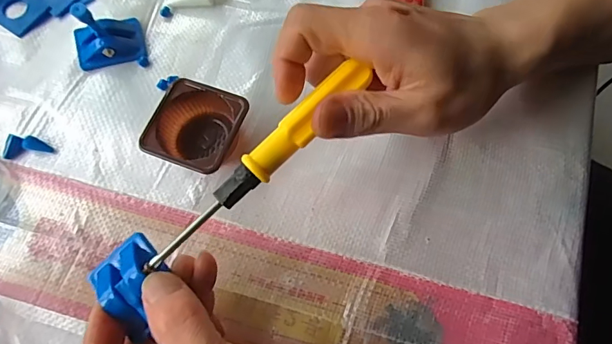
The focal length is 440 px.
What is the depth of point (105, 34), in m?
0.285
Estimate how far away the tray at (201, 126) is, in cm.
28.2
